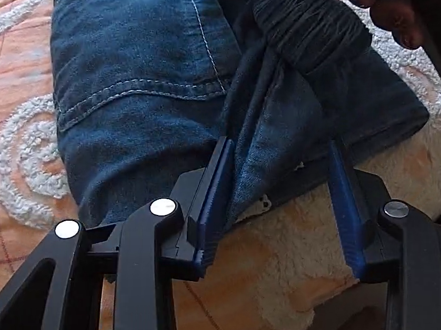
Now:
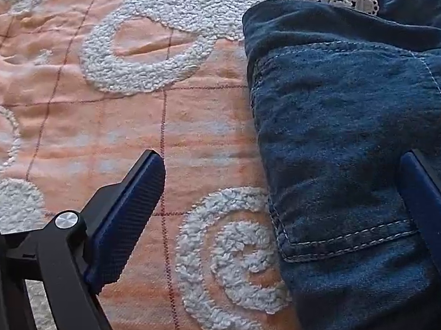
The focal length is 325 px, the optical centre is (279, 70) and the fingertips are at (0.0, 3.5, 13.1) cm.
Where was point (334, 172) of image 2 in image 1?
[88, 47]
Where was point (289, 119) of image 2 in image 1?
[68, 20]
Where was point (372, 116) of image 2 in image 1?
[124, 7]
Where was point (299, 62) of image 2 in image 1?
out of view
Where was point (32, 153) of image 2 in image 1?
out of view
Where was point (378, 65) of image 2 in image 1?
out of view
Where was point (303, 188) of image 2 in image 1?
[68, 65]
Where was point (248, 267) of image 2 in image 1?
[42, 158]
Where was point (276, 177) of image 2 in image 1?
[55, 67]
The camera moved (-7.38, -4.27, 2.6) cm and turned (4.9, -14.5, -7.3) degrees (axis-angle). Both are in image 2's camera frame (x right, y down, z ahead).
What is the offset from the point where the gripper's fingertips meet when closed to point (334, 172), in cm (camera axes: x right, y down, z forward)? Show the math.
In image 1: (88, 47)
Lens distortion: too large to triangulate
Depth by eye ≈ 11.3 cm
Right of the camera ≈ 2.0 cm
Down from the camera ≈ 3.7 cm
Offset = (right, down, depth) - fingertips = (2.0, 3.7, 11.3) - (0.0, 3.5, 13.1) = (2.0, 0.2, -1.8) cm
Is that point where the fingertips would close? maybe
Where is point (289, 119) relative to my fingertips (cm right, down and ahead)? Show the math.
In image 1: (68, 20)
Lens distortion: too large to triangulate
Depth by eye ≈ 13.4 cm
Right of the camera = (x - centre x) * depth / focal length = (289 - 279) * 13.4 / 325 = 0.4 cm
Down from the camera = (y - centre y) * depth / focal length = (119 - 70) * 13.4 / 325 = 2.0 cm
Offset = (right, down, depth) - fingertips = (0.4, 2.0, 13.4) - (0.0, 3.5, 13.1) = (0.4, -1.5, 0.3) cm
Is that point where the fingertips would close? maybe
